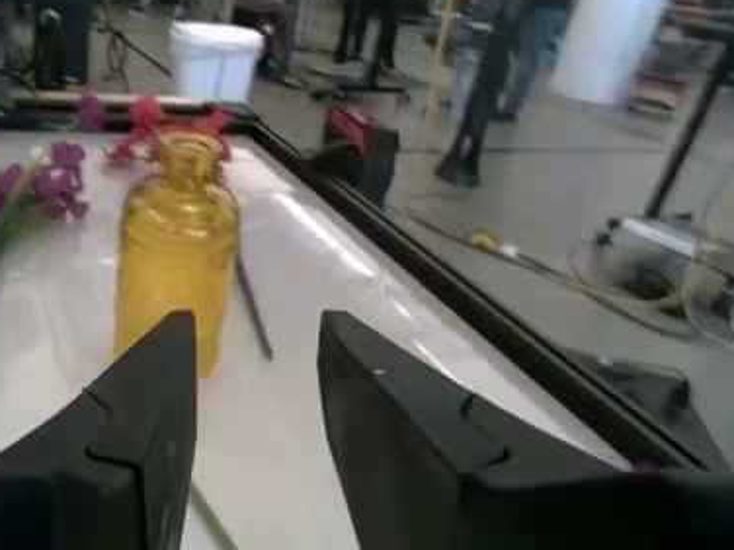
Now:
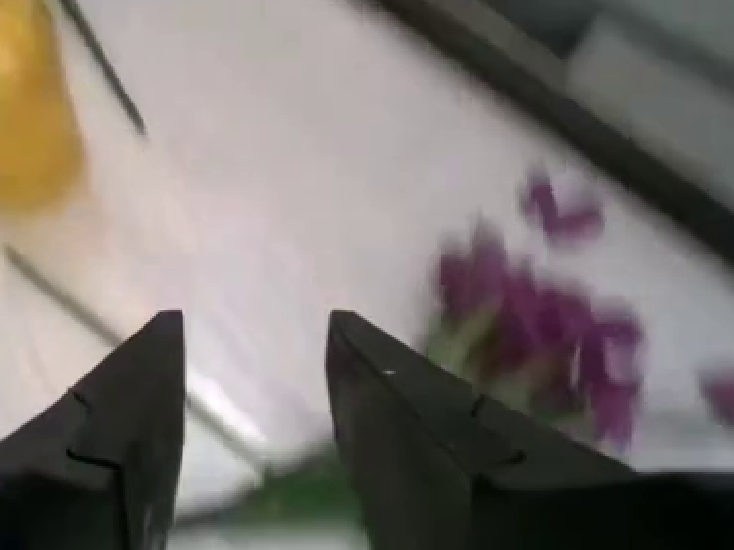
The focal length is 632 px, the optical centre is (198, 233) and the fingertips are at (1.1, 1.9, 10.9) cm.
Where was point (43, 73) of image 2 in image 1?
[219, 257]
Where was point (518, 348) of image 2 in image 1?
out of view
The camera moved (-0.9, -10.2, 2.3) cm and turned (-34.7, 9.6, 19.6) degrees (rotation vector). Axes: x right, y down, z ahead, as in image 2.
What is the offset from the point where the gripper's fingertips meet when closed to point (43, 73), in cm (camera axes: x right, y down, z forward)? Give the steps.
Match in image 1: (219, 257)
Lens distortion: small
Corrected for the turn = (219, 257) rotated by (34.7, -9.6, -19.6) degrees = (38, -154)
Shift in y = -154 − 73 = -227 px
Pixels from centre = -154 − 233 = -387 px
Depth = (focal length × move down − pixels from centre × move ahead) / shift = (632 × (-10.2) − (-387) × 2.3) / (-227) = (-6446.4 − (-890.1)) / (-227) = -5556.3 / (-227) = 24.5 cm
Right of the camera = (x − centre x) × depth / focal length = (43 − 198) × 24.5 / 632 = -6.0 cm
Down from the camera = (y − centre y) × depth / focal length = (73 − 233) × 24.5 / 632 = -6.2 cm
From the fingertips = (right, down, depth) − fingertips = (-6.0, -6.2, 24.5) − (1.1, 1.9, 10.9) = (-7.1, -8.1, 13.6) cm
Would the fingertips close on that exact spot? no
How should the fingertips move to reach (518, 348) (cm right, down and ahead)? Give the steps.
Match in image 1: out of view, so can't triangulate
Depth ≈ 25.9 cm
Right of the camera = (x − centre x) × depth / focal length = (518 − 198) × 25.9 / 632 = 13.1 cm
Down from the camera = (y − centre y) × depth / focal length = (348 − 233) × 25.9 / 632 = 4.7 cm
From the fingertips = (right, down, depth) − fingertips = (13.1, 4.7, 25.9) − (1.1, 1.9, 10.9) = (12.0, 2.8, 15.0) cm
Would the fingertips close on that exact spot? no
